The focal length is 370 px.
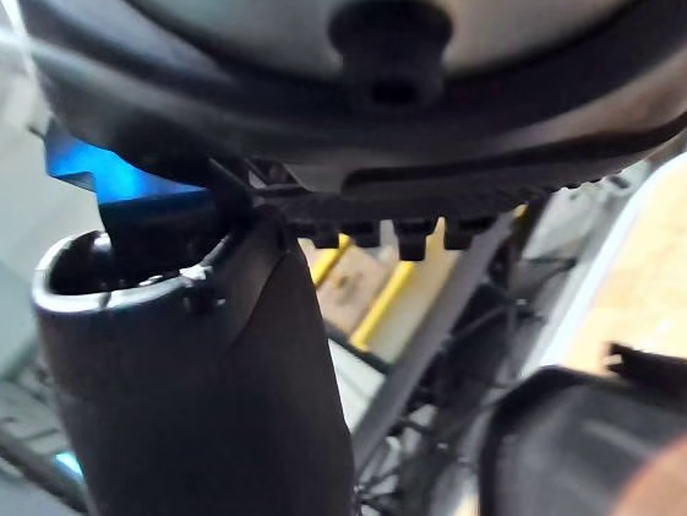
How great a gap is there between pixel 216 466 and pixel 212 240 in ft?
0.128

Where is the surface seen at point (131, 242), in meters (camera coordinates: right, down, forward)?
(-0.038, -0.003, 0.067)

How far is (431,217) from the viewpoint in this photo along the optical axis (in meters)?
0.080

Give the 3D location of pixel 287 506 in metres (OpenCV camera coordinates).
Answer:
(-0.011, 0.048, 0.070)

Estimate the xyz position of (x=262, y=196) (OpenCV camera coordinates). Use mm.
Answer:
(-16, -12, 73)

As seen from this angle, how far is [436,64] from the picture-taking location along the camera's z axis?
46mm

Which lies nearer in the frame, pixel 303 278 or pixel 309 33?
pixel 309 33

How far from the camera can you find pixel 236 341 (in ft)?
0.202

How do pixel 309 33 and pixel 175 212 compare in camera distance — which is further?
pixel 175 212

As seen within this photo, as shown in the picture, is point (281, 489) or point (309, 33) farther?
point (281, 489)

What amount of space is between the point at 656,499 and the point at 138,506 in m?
0.269

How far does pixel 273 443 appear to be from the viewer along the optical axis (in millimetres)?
67

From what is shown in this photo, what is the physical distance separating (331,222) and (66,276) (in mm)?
48

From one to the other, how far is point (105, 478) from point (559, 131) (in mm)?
90

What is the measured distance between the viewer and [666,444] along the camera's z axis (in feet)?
0.692

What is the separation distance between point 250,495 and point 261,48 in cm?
7.1

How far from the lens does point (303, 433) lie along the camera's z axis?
72 millimetres

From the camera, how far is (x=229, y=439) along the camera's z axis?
6.2 cm

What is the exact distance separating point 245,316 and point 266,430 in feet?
0.071

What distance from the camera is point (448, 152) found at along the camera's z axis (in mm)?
56

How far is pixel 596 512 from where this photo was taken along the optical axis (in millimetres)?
217
